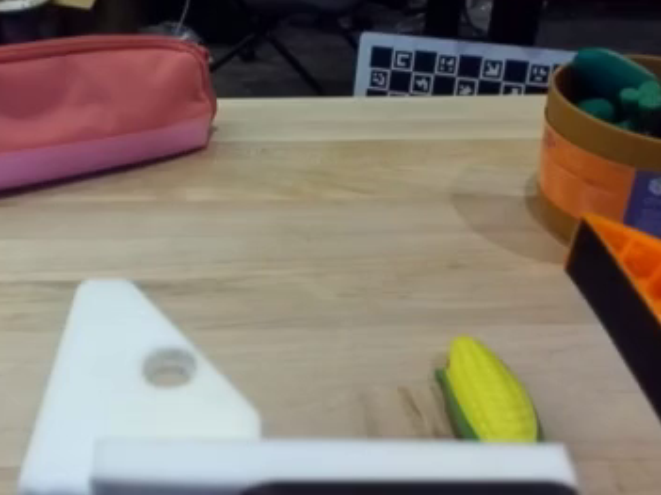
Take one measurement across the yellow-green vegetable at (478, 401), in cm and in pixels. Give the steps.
Actual size ≈ 3.9 cm
Endpoints: (452, 422), (515, 375)
Size in the image = √((515 - 452)² + (422 - 375)²) = 79 px
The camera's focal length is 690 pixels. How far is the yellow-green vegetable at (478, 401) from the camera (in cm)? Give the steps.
Distance = focal length × actual size / size in the image = 690 × 3.9 / 79 = 34.1 cm
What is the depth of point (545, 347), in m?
0.397
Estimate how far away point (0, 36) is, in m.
3.048
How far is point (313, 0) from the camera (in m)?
2.319
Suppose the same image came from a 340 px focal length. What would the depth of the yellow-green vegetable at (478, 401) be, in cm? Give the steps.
Distance = focal length × actual size / size in the image = 340 × 3.9 / 79 = 16.8 cm
